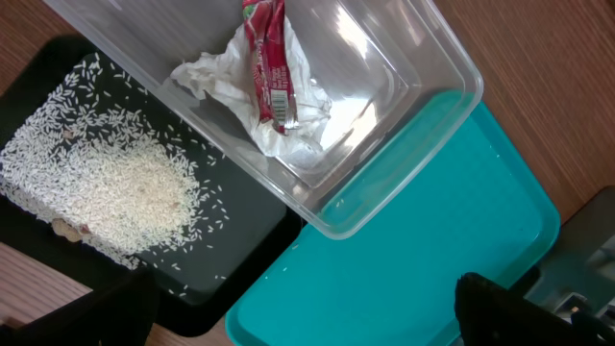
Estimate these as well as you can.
- gripper move to the teal tray at (356,291) (L/R, U/D, F/B): Right: 6 centimeters; down: 25 centimeters; forward: 23 centimeters
- left/right shift for the black tray at (251,244): Left: 7 centimeters
- forward reach from the fingertips to the black tray at (251,244): 22 centimeters
